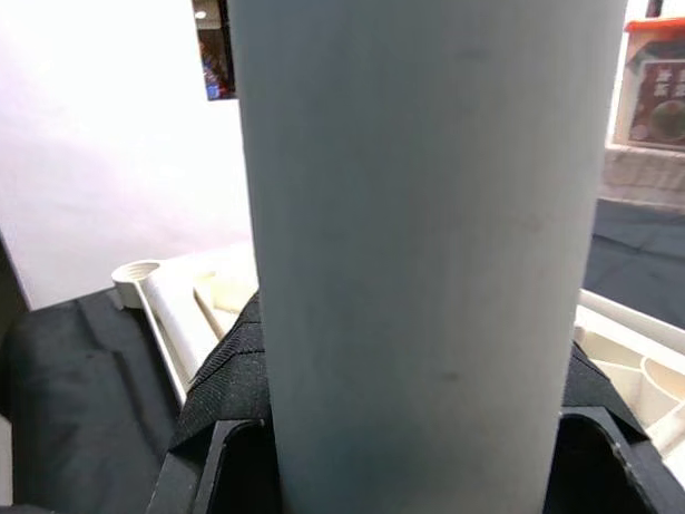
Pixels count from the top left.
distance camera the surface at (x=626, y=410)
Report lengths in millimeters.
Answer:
I'd say 64 millimeters.
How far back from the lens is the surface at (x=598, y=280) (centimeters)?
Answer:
46.6 centimeters, roughly.
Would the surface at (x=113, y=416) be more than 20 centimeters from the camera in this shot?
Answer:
yep
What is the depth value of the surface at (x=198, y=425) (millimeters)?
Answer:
About 62 millimeters from the camera.
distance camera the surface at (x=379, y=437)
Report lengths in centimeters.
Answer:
It's roughly 5.3 centimeters from the lens.
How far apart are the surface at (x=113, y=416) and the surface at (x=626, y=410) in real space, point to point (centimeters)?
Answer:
About 34.3 centimeters.
